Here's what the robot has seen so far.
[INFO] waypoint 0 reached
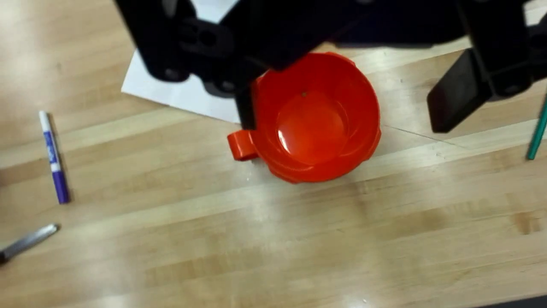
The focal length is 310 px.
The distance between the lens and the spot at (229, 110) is 31 centimeters.
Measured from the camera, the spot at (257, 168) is 30 centimeters away.
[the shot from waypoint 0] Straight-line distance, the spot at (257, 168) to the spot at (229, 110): 6 centimeters.
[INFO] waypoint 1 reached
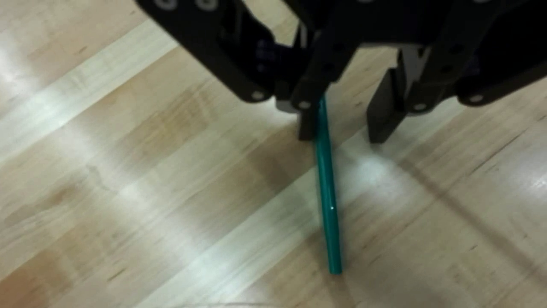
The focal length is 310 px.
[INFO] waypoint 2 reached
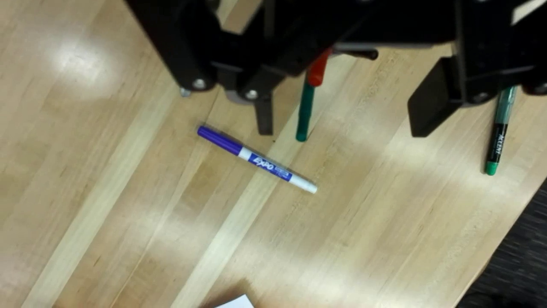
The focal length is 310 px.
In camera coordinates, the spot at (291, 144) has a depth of 25 centimeters.
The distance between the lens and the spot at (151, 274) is 25 centimeters.
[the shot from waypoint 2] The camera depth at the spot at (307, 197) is 25 centimeters.
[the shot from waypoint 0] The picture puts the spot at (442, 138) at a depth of 29 centimeters.
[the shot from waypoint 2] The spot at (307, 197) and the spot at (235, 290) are 9 centimeters apart.
